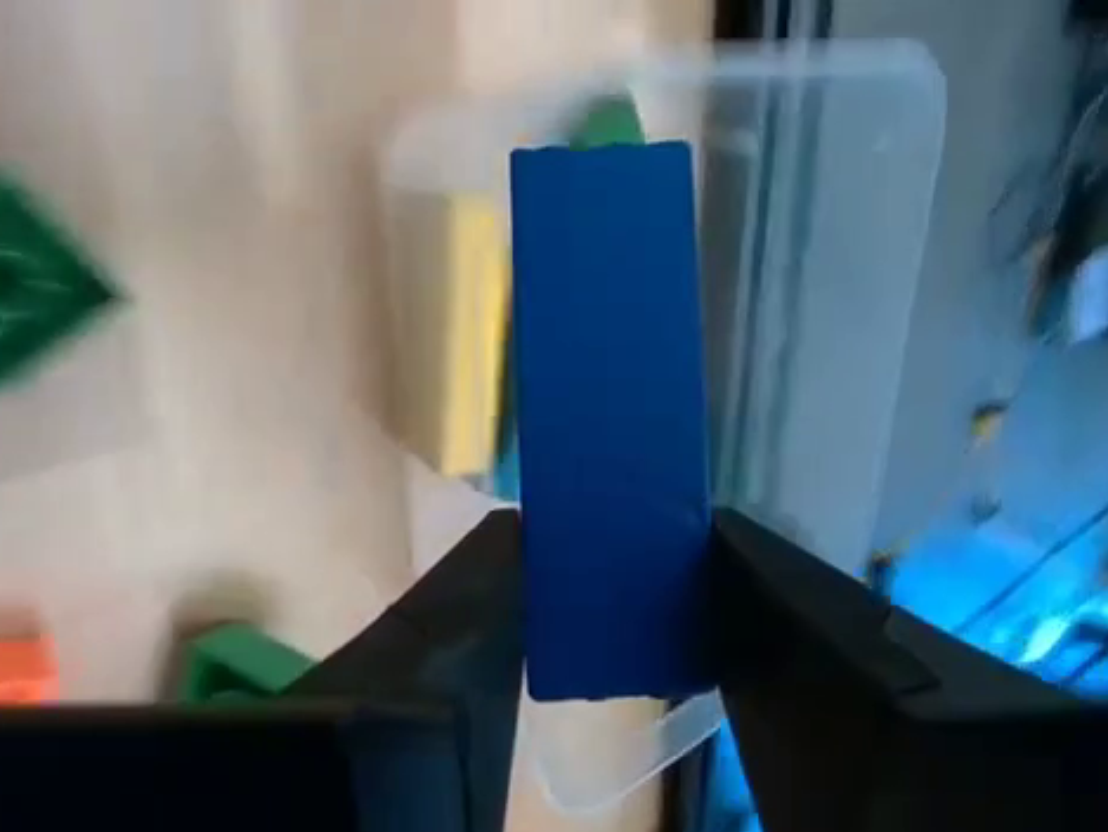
From where the picture was taken, the long blue block is about 0.095 m away.
The real-world width of the long blue block is close to 0.023 m.
Based on the photo, the length of the long blue block is estimated at 0.067 m.
